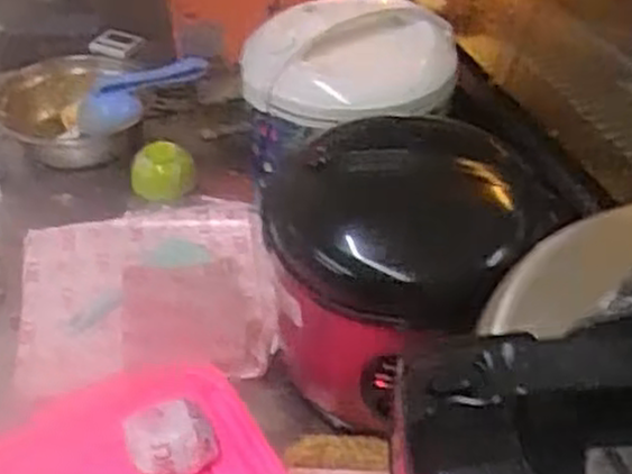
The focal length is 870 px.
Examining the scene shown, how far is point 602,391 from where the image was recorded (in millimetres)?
427

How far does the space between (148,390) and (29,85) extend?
2.034 ft

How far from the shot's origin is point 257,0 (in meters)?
1.332

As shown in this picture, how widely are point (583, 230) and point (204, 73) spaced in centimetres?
79.2

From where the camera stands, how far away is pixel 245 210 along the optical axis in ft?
3.592

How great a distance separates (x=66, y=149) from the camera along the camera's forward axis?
1203mm

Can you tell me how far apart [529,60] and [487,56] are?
0.062 metres

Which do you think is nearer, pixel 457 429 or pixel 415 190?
pixel 457 429

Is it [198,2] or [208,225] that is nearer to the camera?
[208,225]

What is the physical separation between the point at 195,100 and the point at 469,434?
914 mm

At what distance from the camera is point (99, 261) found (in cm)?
105.5

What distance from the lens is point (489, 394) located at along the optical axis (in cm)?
43.2

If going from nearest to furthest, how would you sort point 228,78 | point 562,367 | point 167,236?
point 562,367
point 167,236
point 228,78

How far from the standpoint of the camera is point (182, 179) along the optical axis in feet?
3.812

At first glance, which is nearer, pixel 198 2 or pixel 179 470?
pixel 179 470

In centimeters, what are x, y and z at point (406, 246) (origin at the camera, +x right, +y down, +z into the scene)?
(7.9, 0.8, 76.0)

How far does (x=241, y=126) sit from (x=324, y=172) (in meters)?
0.473

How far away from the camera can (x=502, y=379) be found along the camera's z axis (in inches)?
16.92

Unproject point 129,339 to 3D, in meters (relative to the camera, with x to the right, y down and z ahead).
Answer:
(-0.195, 0.107, 0.908)

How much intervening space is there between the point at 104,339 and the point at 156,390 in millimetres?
93

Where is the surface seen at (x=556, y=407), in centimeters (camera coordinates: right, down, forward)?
(11.9, 8.4, 43.3)

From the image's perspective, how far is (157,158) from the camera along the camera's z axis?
115.9 centimetres

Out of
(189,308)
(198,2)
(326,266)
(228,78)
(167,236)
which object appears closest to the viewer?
(326,266)
